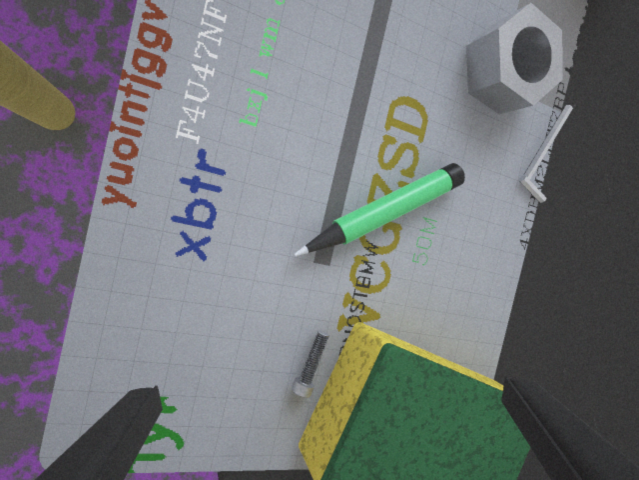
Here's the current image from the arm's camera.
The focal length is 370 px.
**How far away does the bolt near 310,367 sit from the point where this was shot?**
16.2 centimeters.

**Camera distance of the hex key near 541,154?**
19.9 centimeters.

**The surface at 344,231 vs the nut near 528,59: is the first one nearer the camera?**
Yes.

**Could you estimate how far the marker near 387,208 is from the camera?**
16.2 centimeters.

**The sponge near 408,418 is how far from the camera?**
15.1 centimeters.

